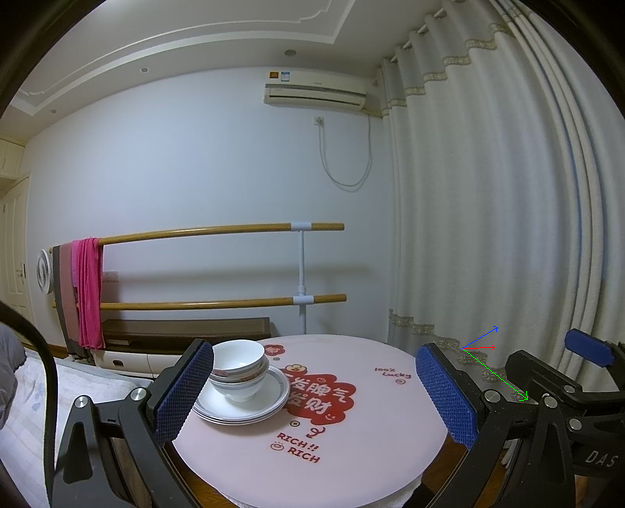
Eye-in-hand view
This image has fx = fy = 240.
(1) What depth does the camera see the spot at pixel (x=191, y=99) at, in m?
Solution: Around 1.36 metres
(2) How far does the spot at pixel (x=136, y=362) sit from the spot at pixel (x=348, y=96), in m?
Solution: Around 2.44 metres
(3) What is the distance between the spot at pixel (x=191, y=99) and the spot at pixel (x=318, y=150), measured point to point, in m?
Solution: Around 1.07 metres
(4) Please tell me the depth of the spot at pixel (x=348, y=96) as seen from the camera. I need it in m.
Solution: Around 1.45 metres
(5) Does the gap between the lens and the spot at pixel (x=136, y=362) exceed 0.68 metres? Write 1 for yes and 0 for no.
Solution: 1
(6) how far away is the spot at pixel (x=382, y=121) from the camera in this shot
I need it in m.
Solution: Around 1.58 metres
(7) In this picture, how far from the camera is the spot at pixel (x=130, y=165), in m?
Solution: Around 1.37 metres
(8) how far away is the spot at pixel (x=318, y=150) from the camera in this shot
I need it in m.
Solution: Around 1.57 metres
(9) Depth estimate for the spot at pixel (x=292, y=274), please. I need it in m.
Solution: Around 1.62 metres
